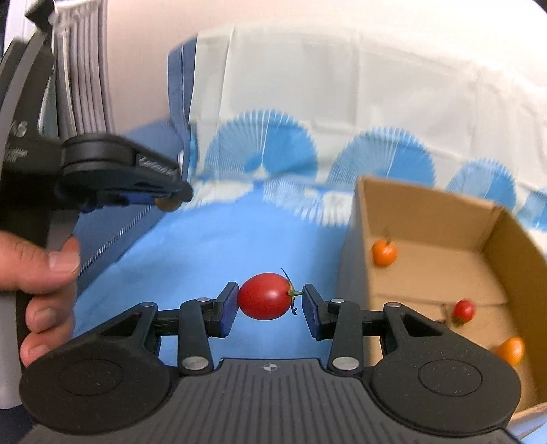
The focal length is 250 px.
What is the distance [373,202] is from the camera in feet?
1.231

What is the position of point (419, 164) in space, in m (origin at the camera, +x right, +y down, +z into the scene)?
(0.361, -0.157, 0.528)

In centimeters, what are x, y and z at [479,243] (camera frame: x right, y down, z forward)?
(38.5, 2.6, 35.6)

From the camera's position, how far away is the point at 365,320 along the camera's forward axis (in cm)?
8.8

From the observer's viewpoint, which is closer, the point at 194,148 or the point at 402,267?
the point at 402,267

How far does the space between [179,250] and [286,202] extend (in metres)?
0.248

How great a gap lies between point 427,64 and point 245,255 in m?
0.612

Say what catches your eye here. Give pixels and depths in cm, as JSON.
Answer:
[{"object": "red tomato", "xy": [264, 295], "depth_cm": 12.5}, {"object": "cardboard box", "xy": [420, 204], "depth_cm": 35.6}]

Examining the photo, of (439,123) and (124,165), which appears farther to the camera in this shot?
(439,123)

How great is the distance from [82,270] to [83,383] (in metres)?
0.355

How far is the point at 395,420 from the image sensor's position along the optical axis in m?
0.037

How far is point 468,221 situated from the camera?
34.1cm

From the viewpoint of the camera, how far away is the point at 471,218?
1.106 feet

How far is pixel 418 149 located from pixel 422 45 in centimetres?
27.9

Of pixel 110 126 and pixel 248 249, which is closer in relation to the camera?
pixel 248 249

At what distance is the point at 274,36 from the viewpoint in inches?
18.93

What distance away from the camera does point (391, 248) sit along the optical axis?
33.6cm

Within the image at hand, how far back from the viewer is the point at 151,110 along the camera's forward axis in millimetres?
786
